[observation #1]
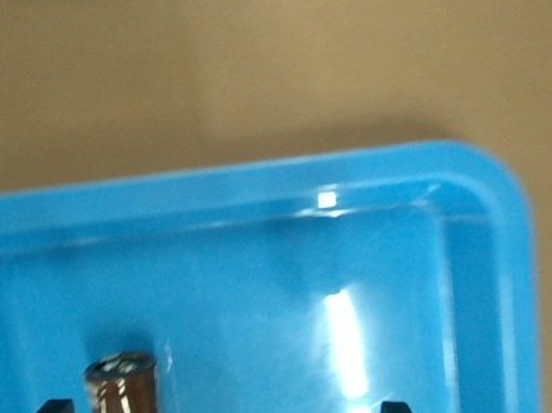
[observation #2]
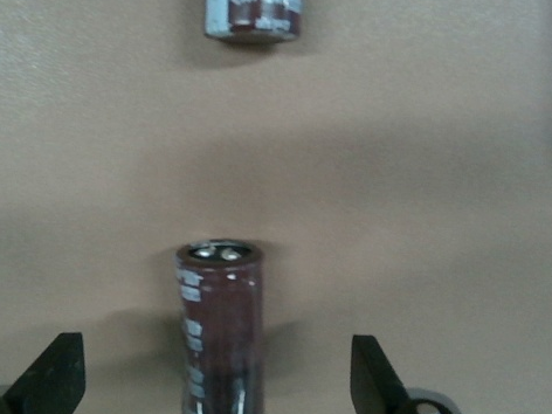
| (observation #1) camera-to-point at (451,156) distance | 7.5 in |
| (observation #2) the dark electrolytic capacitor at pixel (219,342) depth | 5.6 in |
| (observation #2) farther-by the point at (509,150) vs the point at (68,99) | 1.0 in |
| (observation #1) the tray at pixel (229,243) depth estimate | 8.7 in |
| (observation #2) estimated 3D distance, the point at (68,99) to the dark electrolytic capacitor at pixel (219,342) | 3.7 in |
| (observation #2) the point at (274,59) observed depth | 6.0 in |
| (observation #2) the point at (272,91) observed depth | 6.1 in |
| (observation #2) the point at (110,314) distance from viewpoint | 6.5 in |
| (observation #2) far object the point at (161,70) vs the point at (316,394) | the point at (316,394) |
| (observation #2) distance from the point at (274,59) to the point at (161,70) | 1.5 in |
